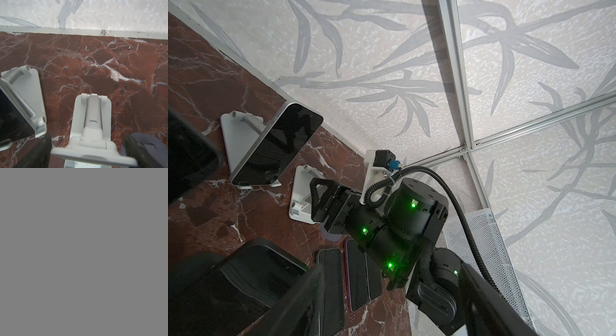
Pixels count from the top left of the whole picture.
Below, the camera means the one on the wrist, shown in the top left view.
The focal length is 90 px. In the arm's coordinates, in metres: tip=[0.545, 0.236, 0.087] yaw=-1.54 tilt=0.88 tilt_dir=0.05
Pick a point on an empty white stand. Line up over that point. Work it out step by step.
Empty white stand: at (92, 113)
Going straight down, the gripper lands at: (85, 138)
Gap right in the picture ≈ 0.009 m
Gap up in the picture ≈ 0.026 m
Picture right, in the arm's axes = (cos(yaw), sin(yaw)) = (cos(-1.54), sin(-1.54)) = (0.031, -1.000)
Picture up, in the arm's axes = (-sin(yaw), cos(yaw)) = (1.000, 0.031)
Move = gap right · picture right + gap up · picture up = 0.009 · (0.031, -1.000) + 0.026 · (1.000, 0.031) = (0.026, -0.008) m
New position = tip + move = (0.545, 0.236) + (0.026, -0.008) = (0.571, 0.228) m
Distance to move = √(0.026² + (-0.008)²) = 0.027 m
Lined up before moving (within 0.02 m)? 0.027 ≥ 0.02, so no
